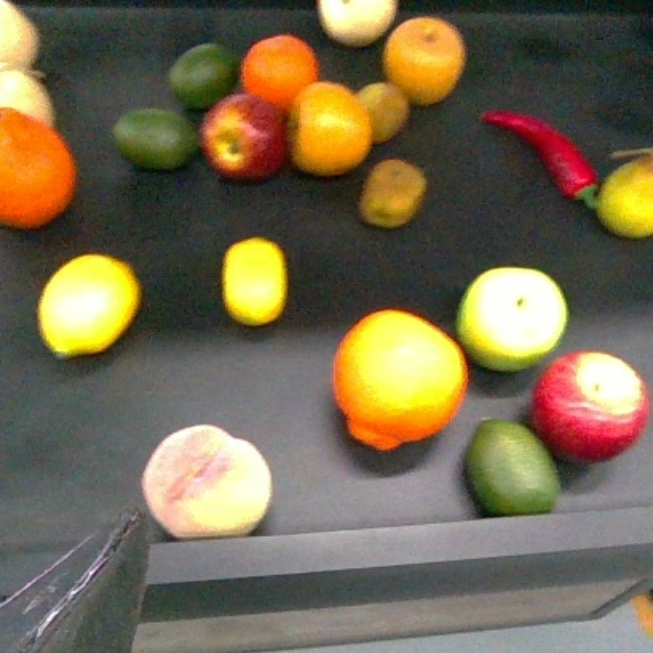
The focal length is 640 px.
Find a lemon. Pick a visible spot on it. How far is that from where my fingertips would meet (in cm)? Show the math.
Where the fingertips would meet: at (401, 533), depth ≈ 10.0 cm
Lemon: at (90, 302), depth ≈ 47.2 cm
Forward = object depth − fingertip depth = 47.2 − 10.0 = 37.2 cm
Right of the fingertips ≈ -20.3 cm
Down from the fingertips ≈ -8.8 cm
Distance = √(forward² + right² + down²) = √(37.2² + (-20.3)² + (-8.8)²) = 43.3 cm
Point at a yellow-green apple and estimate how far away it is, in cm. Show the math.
Location: (513, 312)
Edge pixels: (457, 319), (565, 319)
Span in the image = 565 − 457 = 108 px
Real span ≈ 8.3 cm
Distance = focal length × real span ÷ span in the image = 640 × 8.3 ÷ 108 = 49.2 cm
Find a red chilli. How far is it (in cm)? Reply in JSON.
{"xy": [572, 171], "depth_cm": 62.7}
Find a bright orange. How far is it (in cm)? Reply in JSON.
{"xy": [11, 163], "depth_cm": 50.8}
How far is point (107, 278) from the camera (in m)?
0.49
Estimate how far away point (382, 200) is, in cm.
57.2
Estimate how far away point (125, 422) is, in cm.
47.0
